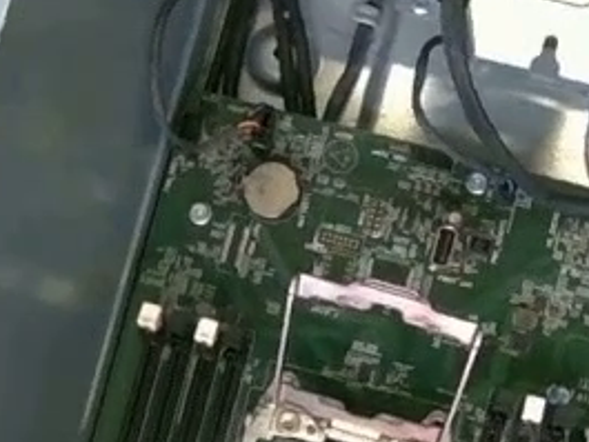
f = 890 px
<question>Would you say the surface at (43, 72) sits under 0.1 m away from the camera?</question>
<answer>no</answer>
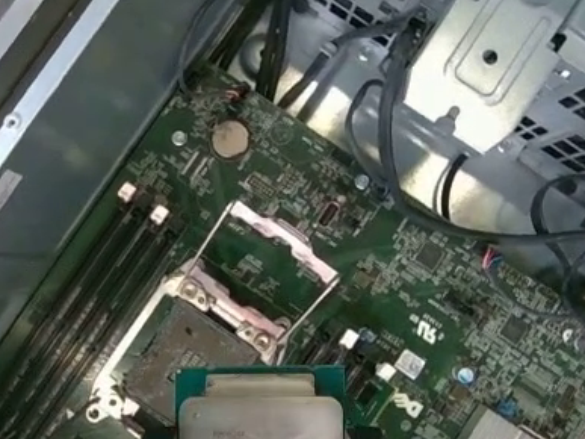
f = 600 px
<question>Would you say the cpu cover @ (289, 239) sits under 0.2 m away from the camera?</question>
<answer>no</answer>
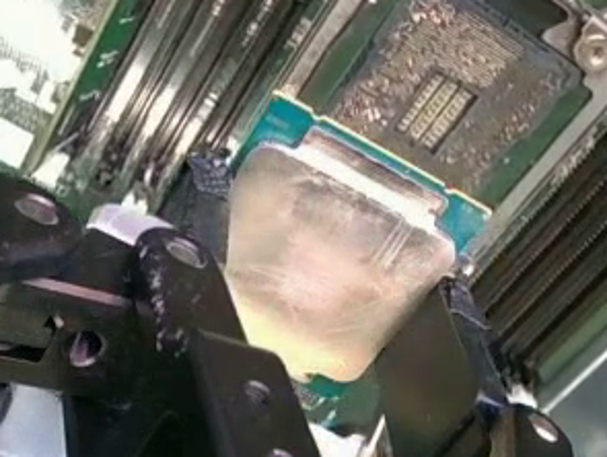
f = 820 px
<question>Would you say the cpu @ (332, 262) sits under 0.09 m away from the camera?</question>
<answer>no</answer>
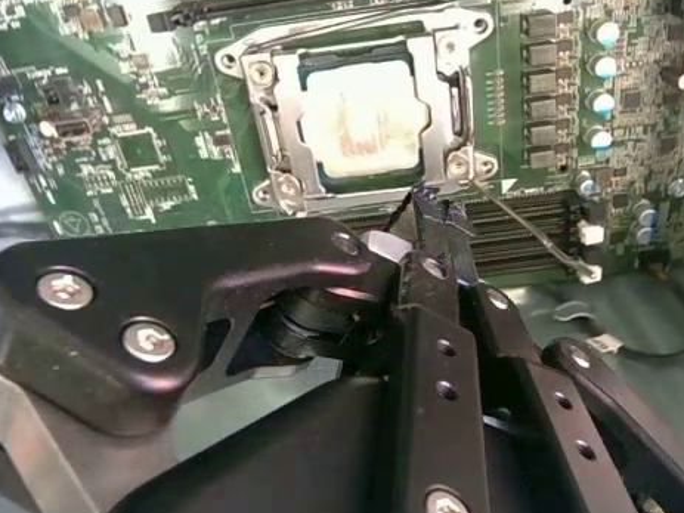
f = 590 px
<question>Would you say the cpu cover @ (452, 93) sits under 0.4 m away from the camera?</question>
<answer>yes</answer>
